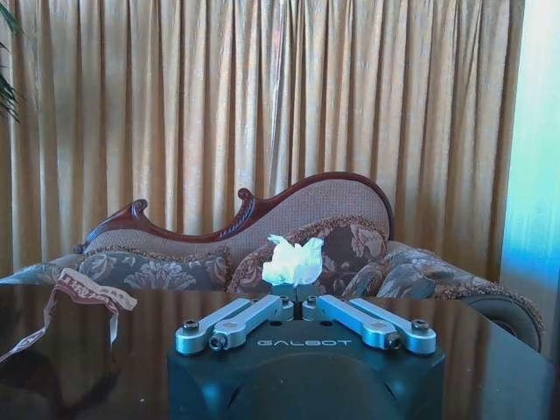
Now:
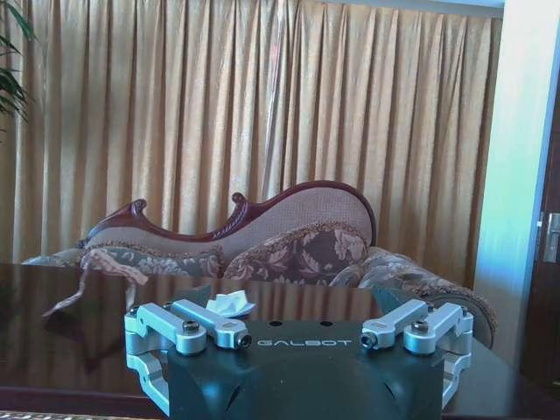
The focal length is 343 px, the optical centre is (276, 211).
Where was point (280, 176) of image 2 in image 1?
[288, 169]
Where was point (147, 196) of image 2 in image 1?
[148, 196]
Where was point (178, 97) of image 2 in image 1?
[177, 90]
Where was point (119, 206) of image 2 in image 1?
[120, 207]
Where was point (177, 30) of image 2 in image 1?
[172, 18]
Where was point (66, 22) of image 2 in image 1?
[56, 14]
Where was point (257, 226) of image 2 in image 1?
[266, 223]
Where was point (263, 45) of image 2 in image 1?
[265, 31]
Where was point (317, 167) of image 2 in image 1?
[326, 158]
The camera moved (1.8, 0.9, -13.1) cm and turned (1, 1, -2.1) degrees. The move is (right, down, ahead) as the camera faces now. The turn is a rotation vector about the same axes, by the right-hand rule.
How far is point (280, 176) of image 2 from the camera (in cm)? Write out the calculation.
In image 1: (288, 169)
Lens distortion: small
Without the rotation = (288, 169) rotated by (-1, -1, 2.1) degrees = (283, 175)
Shift in x = 283 - 280 = 3 px, too small to triangulate
Depth by eye ≈ 249.1 cm
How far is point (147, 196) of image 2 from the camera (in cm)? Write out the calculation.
In image 1: (148, 196)
Lens distortion: small
Without the rotation = (148, 196) rotated by (-1, -1, 2.1) degrees = (142, 197)
Shift in x = 142 - 147 = -5 px, too small to triangulate
Depth by eye ≈ 246.0 cm
